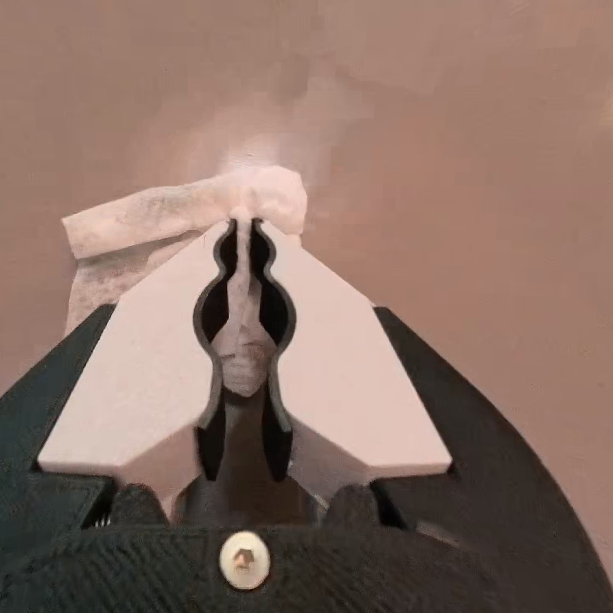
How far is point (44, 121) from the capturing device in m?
0.139

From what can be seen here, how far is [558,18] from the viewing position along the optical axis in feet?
0.634

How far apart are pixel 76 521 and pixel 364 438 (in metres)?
0.043

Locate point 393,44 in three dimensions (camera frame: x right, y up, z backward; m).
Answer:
(0.035, 0.110, -0.175)

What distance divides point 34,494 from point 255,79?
15.6cm

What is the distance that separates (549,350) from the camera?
0.175 metres

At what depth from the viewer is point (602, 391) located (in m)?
0.178

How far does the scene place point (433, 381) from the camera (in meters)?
0.083

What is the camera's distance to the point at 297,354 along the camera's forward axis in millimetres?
85

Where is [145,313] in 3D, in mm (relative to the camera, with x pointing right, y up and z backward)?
(-35, -1, -89)

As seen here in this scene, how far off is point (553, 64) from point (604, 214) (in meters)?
0.067

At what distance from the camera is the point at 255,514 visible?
5.68 inches

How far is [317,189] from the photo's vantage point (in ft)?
0.529

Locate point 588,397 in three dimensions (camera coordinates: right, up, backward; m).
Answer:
(0.099, -0.031, -0.176)

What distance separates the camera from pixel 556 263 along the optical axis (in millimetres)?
180
